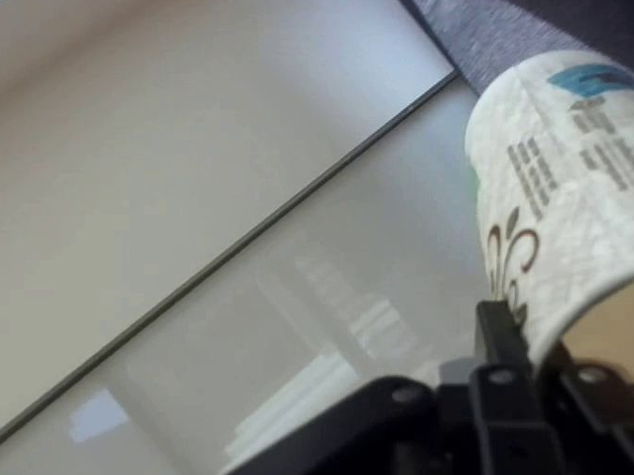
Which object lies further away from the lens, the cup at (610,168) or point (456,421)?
the cup at (610,168)
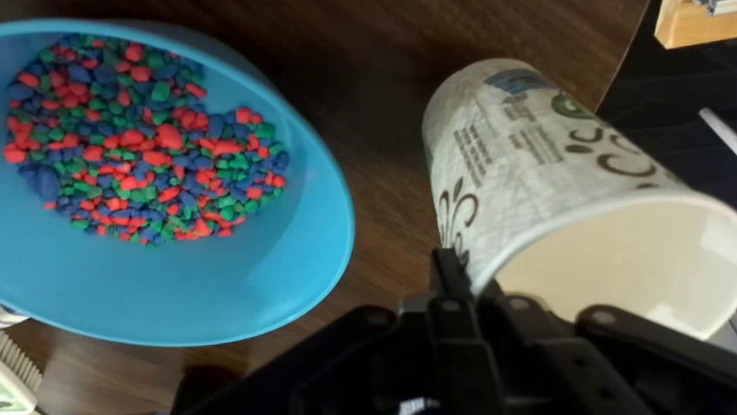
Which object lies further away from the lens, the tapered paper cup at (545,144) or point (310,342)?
the tapered paper cup at (545,144)
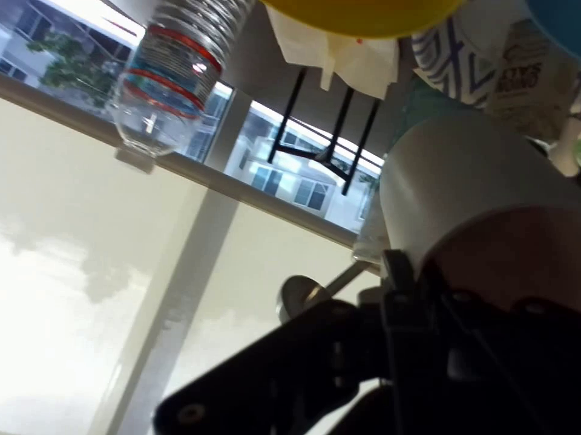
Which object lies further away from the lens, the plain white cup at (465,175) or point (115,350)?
point (115,350)
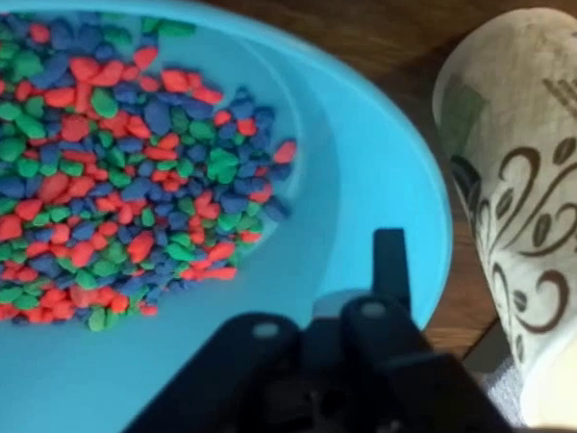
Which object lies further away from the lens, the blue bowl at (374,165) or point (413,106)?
point (413,106)
